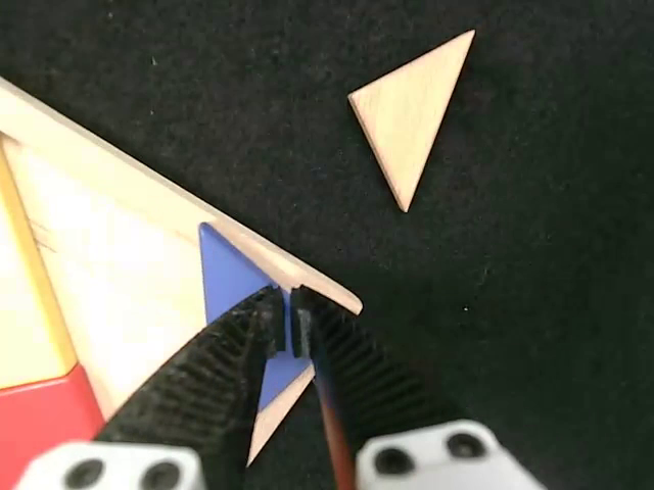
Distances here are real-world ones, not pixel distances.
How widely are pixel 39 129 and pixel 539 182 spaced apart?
0.450 feet

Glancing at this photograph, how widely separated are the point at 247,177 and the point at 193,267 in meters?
0.031

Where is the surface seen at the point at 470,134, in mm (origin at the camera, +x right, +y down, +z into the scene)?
(42, -29, 132)

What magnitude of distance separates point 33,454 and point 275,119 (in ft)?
0.412

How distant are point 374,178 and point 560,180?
5.5 cm

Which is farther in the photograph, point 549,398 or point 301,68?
point 549,398

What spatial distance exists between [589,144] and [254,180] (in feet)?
0.317

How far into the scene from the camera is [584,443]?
0.524 ft

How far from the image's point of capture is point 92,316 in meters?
0.137

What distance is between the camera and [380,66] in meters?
0.126

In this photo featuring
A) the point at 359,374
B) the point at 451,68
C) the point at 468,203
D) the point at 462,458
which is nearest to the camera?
the point at 462,458

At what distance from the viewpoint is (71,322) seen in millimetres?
137

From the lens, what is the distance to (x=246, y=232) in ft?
0.425

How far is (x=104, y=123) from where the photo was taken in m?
0.125

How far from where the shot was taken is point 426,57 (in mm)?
116

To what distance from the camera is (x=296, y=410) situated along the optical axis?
0.492ft

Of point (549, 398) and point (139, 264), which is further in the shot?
point (549, 398)

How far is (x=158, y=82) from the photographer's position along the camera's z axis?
12.4cm

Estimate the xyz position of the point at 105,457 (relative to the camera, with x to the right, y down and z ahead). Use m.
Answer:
(-0.034, 0.035, 0.074)

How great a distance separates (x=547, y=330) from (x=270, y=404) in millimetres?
90

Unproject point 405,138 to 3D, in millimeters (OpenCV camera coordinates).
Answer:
(22, -26, 120)

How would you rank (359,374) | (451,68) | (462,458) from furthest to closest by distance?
(451,68)
(359,374)
(462,458)
